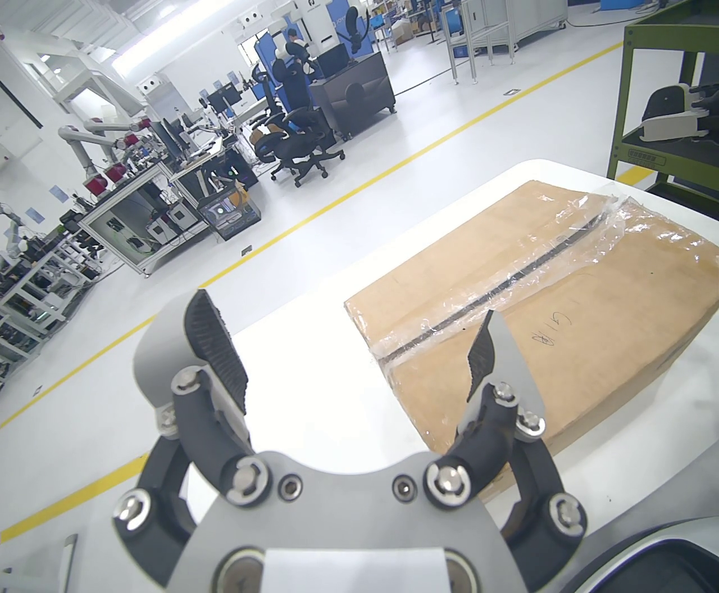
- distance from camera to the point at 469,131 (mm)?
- 2221 mm
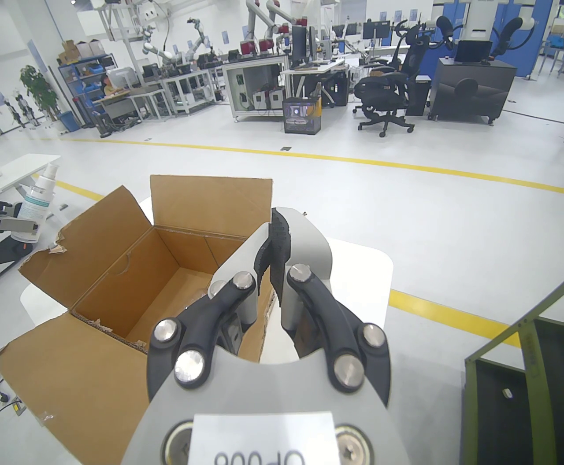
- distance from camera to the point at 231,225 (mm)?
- 431 mm
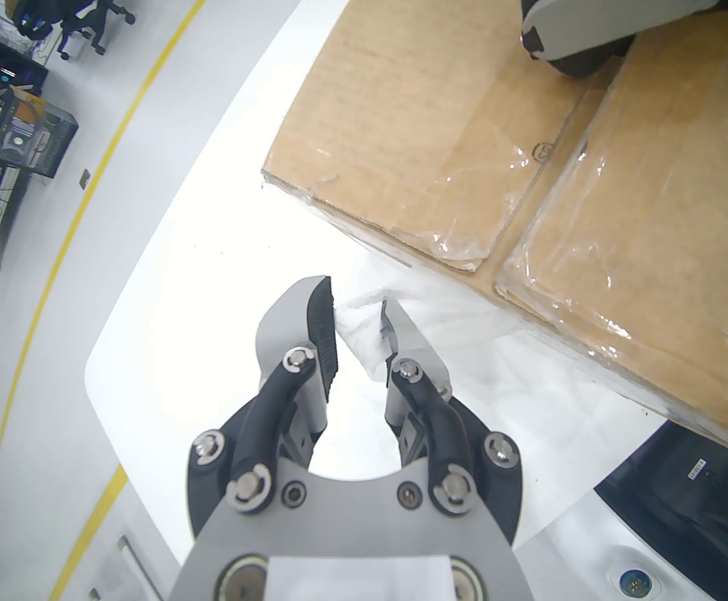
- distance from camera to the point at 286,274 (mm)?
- 322 mm
